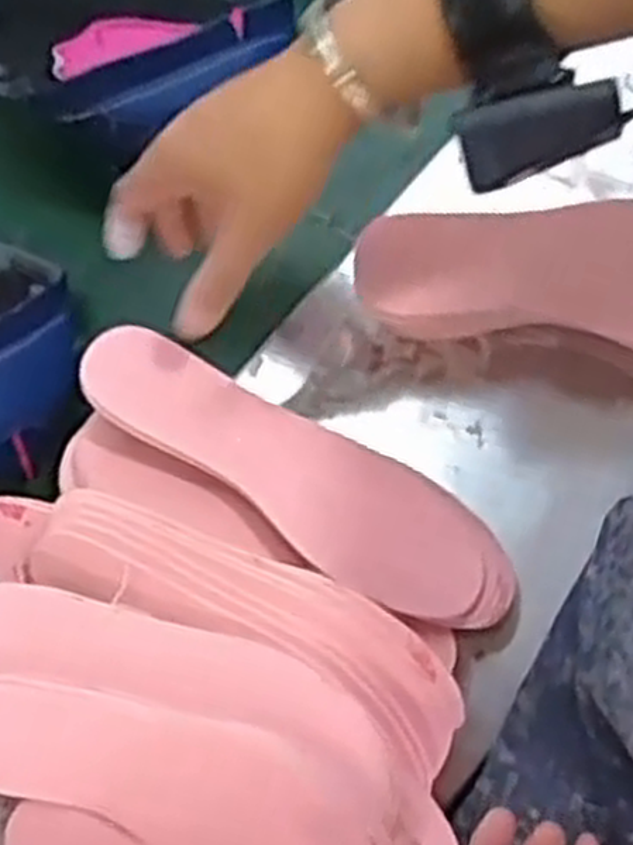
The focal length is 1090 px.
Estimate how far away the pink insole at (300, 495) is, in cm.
54.7
